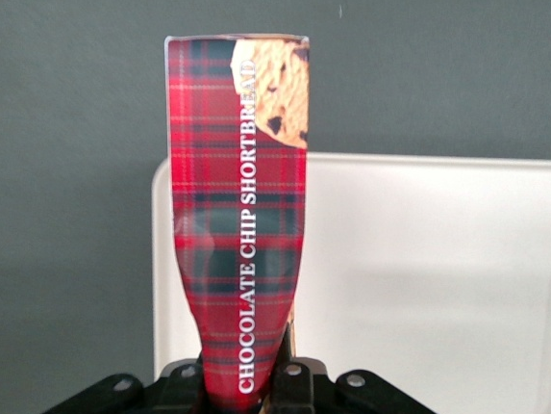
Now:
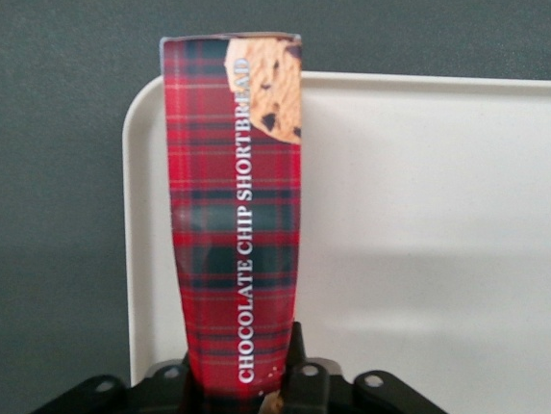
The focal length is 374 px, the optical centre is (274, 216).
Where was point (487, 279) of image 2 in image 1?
[378, 279]
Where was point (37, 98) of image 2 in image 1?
[109, 170]
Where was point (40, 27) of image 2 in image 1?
[113, 130]
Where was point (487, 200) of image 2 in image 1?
[376, 231]
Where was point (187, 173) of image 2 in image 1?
moved
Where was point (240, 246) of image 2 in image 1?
moved
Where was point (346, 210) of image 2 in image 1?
hidden
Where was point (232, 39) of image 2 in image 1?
moved
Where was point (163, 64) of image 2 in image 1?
moved
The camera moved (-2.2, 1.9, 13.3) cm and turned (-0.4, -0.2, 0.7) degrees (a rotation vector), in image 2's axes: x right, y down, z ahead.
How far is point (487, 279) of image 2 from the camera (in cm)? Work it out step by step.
Same point in image 1: (378, 279)
Lens distortion: small
With the camera's turn undone = (378, 279) rotated by (0.4, 0.2, -0.7) degrees = (380, 275)
Shift in x = 380 - 487 = -107 px
Pixels from centre = 380 - 274 = 106 px
Depth = (focal length × move right - pixels from centre × move ahead) / shift = (374 × (-2.2) - 106 × 13.3) / (-107) = (-822.8 - 1409.8) / (-107) = -2232.6 / (-107) = 20.9 cm
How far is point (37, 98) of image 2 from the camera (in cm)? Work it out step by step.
Same point in image 1: (109, 170)
Lens distortion: small
With the camera's turn undone = (109, 170) rotated by (0.4, 0.2, -0.7) degrees = (110, 169)
Shift in x = 110 - 37 = 73 px
Pixels from centre = 110 - 274 = -164 px
Depth = (focal length × move right - pixels from centre × move ahead) / shift = (374 × (-2.2) - (-164) × 13.3) / 73 = (-822.8 - (-2181.2)) / 73 = 1358.4 / 73 = 18.6 cm
